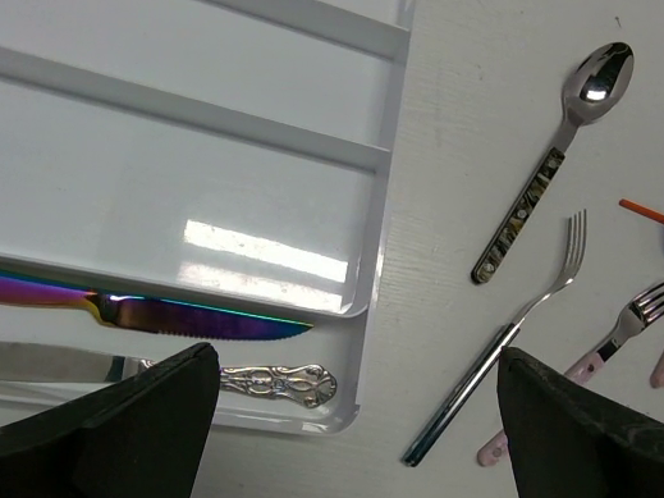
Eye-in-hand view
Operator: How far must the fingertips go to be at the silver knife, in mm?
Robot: Looks like 217 millimeters.
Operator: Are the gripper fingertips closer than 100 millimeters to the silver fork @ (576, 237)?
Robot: no
